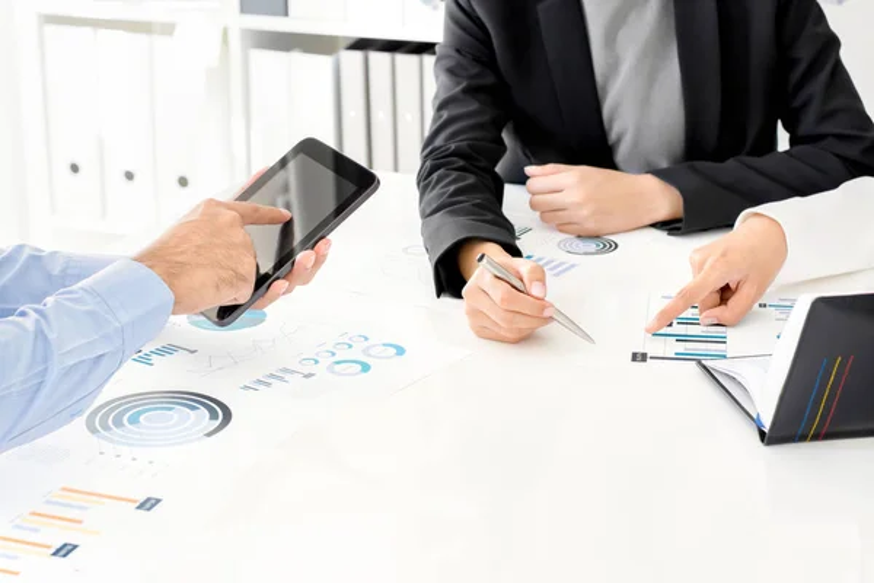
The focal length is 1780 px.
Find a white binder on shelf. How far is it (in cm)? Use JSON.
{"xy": [127, 128], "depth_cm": 280.3}
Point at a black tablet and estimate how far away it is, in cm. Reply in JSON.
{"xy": [308, 206], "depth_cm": 153.6}
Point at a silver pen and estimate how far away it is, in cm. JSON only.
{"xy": [522, 289], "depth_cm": 150.3}
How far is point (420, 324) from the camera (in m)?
1.530
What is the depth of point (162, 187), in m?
2.829
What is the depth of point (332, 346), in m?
1.477
